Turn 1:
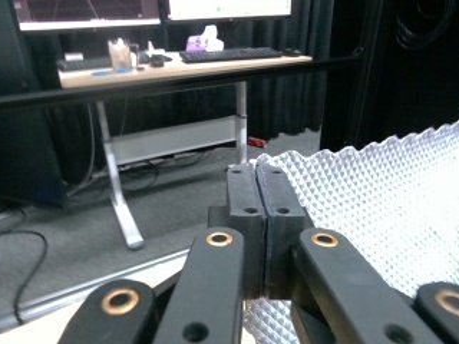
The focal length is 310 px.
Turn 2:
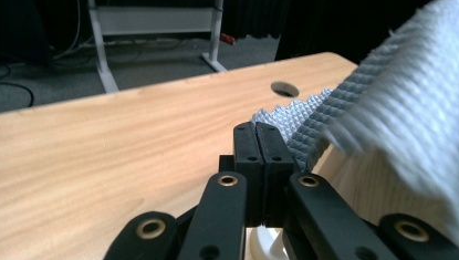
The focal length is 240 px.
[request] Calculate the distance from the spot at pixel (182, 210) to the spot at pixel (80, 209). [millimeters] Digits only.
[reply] 85
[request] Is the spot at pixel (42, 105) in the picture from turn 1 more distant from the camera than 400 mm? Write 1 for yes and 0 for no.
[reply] 1
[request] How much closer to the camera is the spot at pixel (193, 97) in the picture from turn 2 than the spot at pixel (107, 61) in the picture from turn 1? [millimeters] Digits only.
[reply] 884
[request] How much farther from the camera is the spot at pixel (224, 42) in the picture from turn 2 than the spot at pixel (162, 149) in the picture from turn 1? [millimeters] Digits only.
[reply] 526
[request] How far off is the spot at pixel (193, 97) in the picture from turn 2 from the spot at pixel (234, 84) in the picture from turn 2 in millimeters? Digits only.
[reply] 82
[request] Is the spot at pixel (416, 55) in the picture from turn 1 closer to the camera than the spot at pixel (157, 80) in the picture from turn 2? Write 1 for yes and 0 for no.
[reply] 1
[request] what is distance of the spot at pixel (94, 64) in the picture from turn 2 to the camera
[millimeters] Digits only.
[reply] 1527
